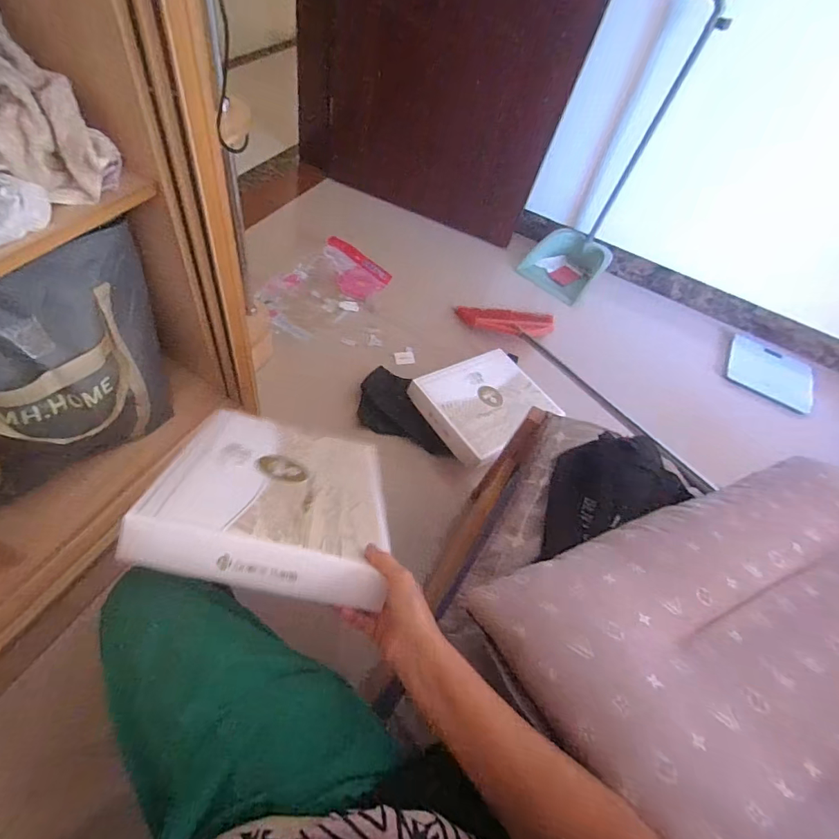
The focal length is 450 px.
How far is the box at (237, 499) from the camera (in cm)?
61.7
